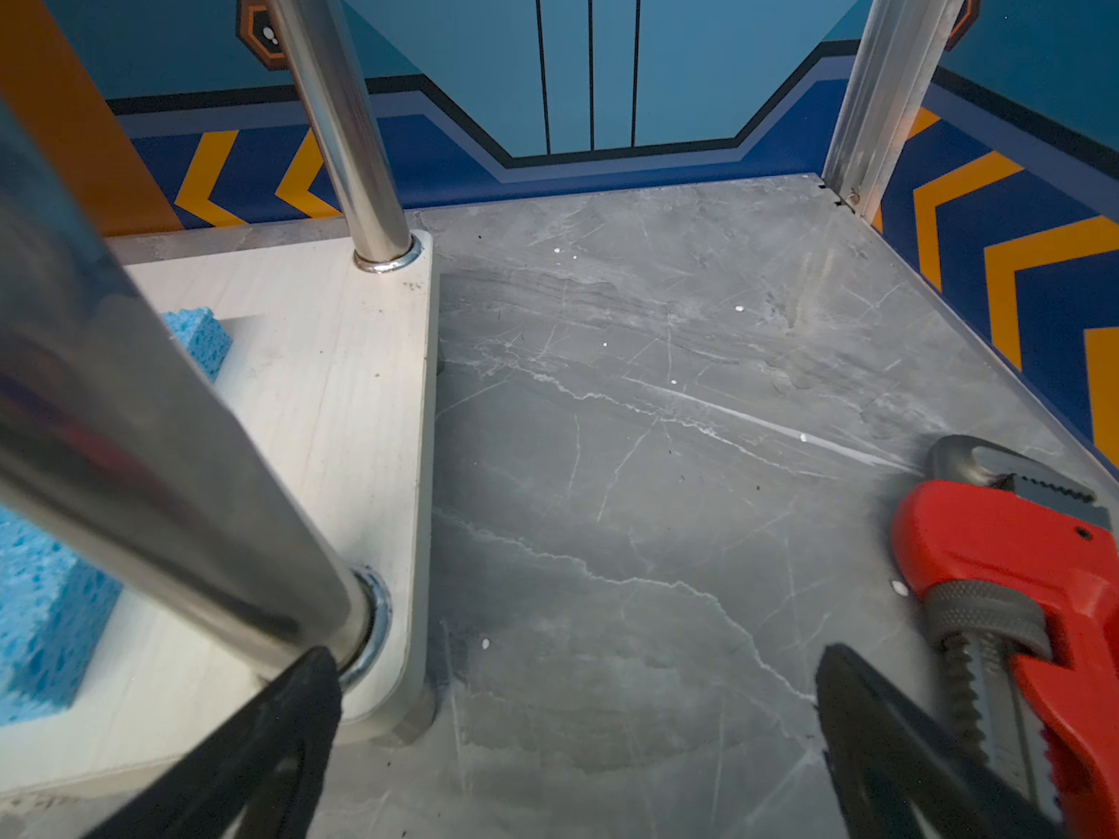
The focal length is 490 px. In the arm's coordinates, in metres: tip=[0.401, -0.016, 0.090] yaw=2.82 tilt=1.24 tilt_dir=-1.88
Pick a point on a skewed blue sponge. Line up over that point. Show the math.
Skewed blue sponge: pixel (9, 602)
Where the gripper would land: (590, 763)
Offset right in the image ~ -0.131 m
Offset up in the image ~ 0.014 m
Image right, in the arm's axes = (cos(yaw), sin(yaw)) = (cos(2.82), sin(2.82)) = (-0.949, 0.316)
Image up, in the arm's axes = (-sin(yaw), cos(yaw)) = (-0.316, -0.949)
Move = offset right * image right + offset up * image up = -0.131 * (-0.949, 0.316) + 0.014 * (-0.316, -0.949) = (0.120, -0.055) m
Target = tip + move = (0.401, -0.016) + (0.120, -0.055) = (0.521, -0.071) m
Distance to move = sqrt(0.120**2 + (-0.055)**2) = 0.132 m
Lined up to begin with (within 0.02 m)? 0.132 >= 0.02, so no
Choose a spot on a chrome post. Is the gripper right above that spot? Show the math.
Chrome post: pixel (306, 17)
Where the gripper would land: (590, 763)
Offset right in the image ~ -0.087 m
Offset up in the image ~ 0.160 m
Image right, in the arm's axes = (cos(yaw), sin(yaw)) = (cos(2.82), sin(2.82)) = (-0.949, 0.316)
Image up, in the arm's axes = (-sin(yaw), cos(yaw)) = (-0.316, -0.949)
Move = offset right * image right + offset up * image up = -0.087 * (-0.949, 0.316) + 0.160 * (-0.316, -0.949) = (0.032, -0.179) m
Target = tip + move = (0.401, -0.016) + (0.032, -0.179) = (0.433, -0.195) m
Distance to move = sqrt(0.032**2 + (-0.179)**2) = 0.182 m
Lined up (within 0.02 m)? 0.182 >= 0.02, so no
